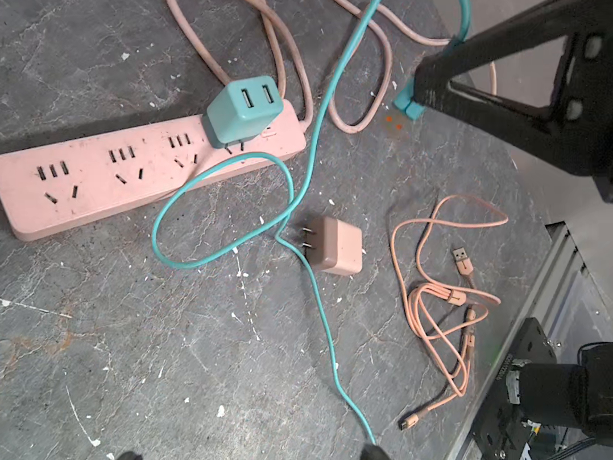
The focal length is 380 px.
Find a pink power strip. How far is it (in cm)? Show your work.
Pixel: (67, 184)
Edges: (139, 127), (161, 198)
Span in pixels = √((161 - 139)² + (198 - 127)²) = 74 px
Actual span ≈ 4.6 cm
Depth = focal length × actual span / span in pixels = 380 × 4.6 / 74 = 23.6 cm
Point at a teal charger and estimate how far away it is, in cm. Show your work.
Pixel: (246, 106)
Edges: (203, 124), (280, 96)
Span in pixels = √((280 - 203)² + (124 - 96)²) = 82 px
Actual span ≈ 5.6 cm
Depth = focal length × actual span / span in pixels = 380 × 5.6 / 82 = 26.0 cm
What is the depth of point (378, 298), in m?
0.376
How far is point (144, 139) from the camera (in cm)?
25.3
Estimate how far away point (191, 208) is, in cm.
29.2
